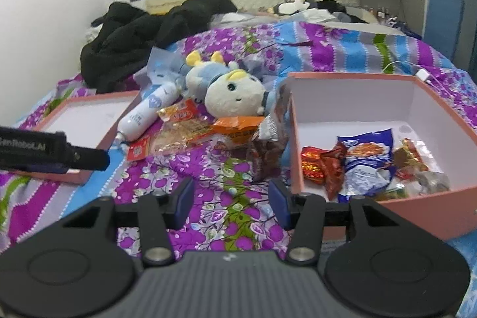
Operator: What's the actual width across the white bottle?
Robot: 2.3 inches
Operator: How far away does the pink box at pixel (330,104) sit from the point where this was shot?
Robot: 19.9 inches
